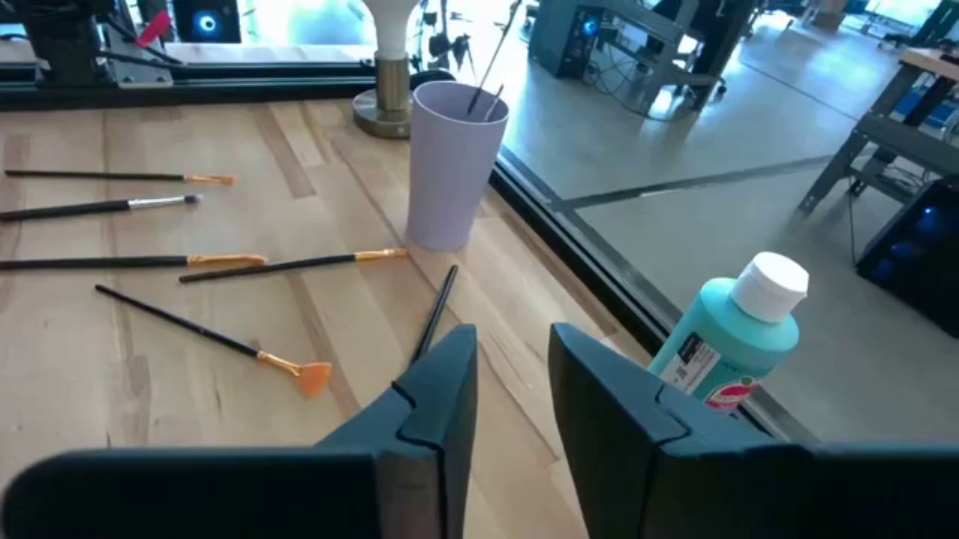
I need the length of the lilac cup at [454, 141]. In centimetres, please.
14
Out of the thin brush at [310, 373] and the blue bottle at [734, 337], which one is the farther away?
thin brush
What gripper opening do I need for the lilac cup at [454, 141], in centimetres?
6
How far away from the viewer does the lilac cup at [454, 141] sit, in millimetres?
365
